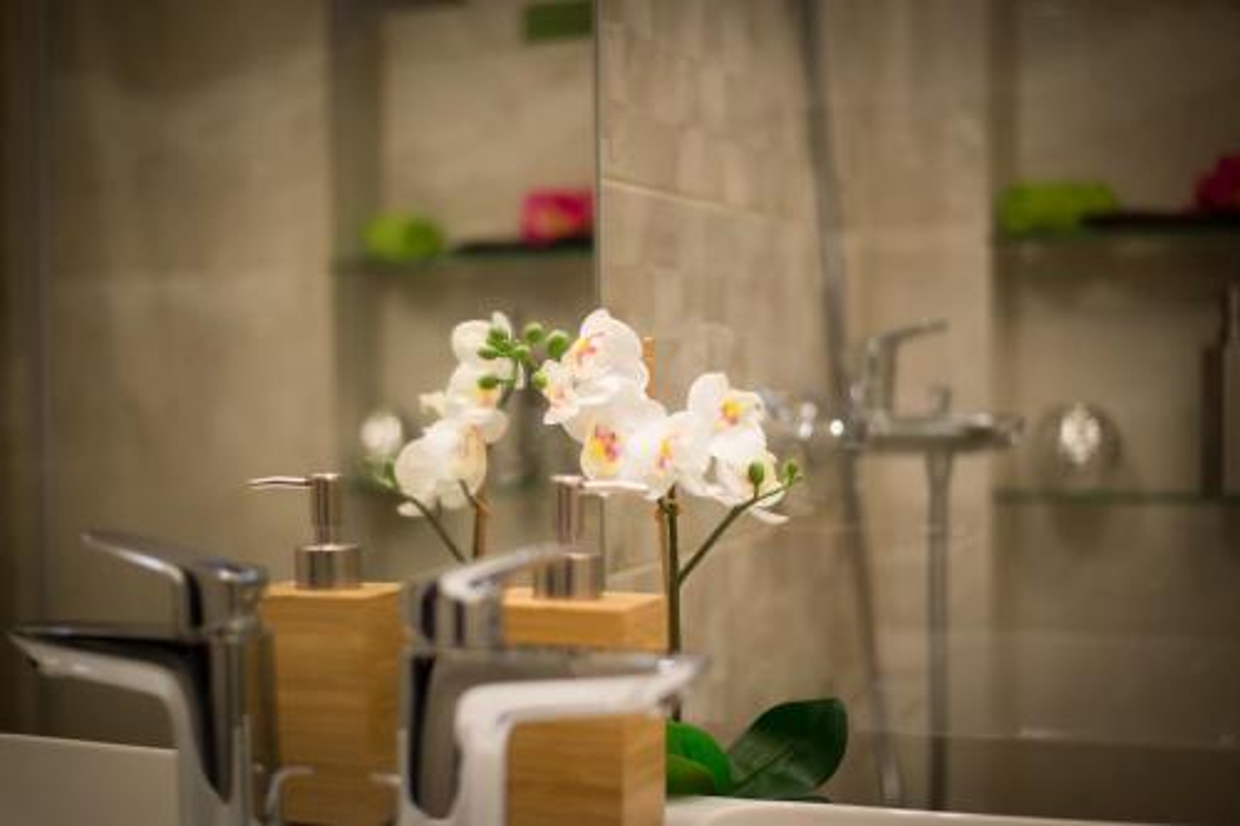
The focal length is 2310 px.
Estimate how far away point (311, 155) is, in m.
1.32
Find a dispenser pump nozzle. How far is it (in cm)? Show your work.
Pixel: (569, 537)
Edges: (564, 599), (589, 479)
Span in pixels = sqrt((589 - 564)**2 + (599 - 479)**2) = 123 px
Real span ~ 5.8 cm
Depth = focal length * real span / span in pixels = 2310 * 5.8 / 123 = 108.9 cm
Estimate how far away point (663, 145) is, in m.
1.49
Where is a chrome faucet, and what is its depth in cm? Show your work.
Pixel: (499, 690)
Edges: (400, 747), (700, 658)
Span in pixels = sqrt((700 - 400)**2 + (747 - 658)**2) = 313 px
Real span ~ 13.6 cm
Depth = focal length * real span / span in pixels = 2310 * 13.6 / 313 = 100.4 cm
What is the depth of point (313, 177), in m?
1.32
